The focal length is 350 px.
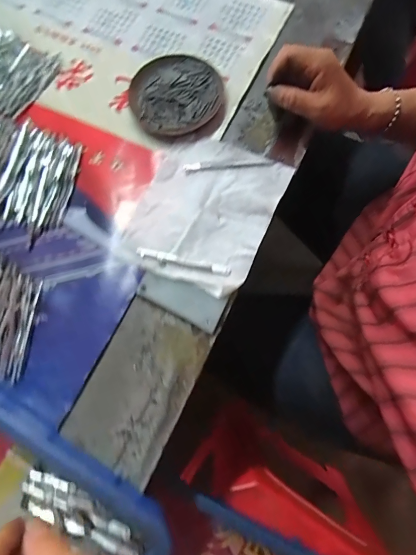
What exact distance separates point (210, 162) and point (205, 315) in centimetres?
17.8

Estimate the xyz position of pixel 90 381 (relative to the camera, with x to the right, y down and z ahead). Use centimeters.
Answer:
(-12.1, 10.7, 36.0)

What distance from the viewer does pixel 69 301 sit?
39.2 cm

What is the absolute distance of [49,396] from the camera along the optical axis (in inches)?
14.29

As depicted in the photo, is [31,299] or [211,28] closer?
[31,299]

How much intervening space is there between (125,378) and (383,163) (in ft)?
1.586

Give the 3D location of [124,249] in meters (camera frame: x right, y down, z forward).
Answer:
(-0.093, -0.032, 0.392)

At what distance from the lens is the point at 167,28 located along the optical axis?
0.475m

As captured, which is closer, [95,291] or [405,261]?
[405,261]

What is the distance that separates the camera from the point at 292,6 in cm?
46.8

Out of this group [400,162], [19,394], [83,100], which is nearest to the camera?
[19,394]

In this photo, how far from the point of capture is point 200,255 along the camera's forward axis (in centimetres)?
38.2

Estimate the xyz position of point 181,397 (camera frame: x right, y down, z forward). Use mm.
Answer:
(-26, 120, 350)

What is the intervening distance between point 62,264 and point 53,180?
0.103 meters

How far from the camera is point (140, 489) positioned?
1.087ft

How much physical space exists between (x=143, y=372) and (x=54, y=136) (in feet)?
1.004

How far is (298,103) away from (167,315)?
26.0cm

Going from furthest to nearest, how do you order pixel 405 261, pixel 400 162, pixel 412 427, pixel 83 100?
1. pixel 400 162
2. pixel 83 100
3. pixel 405 261
4. pixel 412 427

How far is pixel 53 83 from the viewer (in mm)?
464

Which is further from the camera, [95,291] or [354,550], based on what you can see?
[354,550]

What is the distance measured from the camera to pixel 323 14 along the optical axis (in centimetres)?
46.5

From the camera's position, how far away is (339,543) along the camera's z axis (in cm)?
46.9

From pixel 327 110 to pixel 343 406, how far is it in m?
0.342
